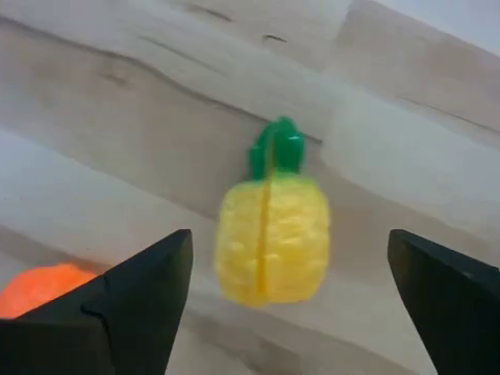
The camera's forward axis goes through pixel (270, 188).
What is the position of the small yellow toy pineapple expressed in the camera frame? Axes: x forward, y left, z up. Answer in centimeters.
12.4, -0.2, -1.8
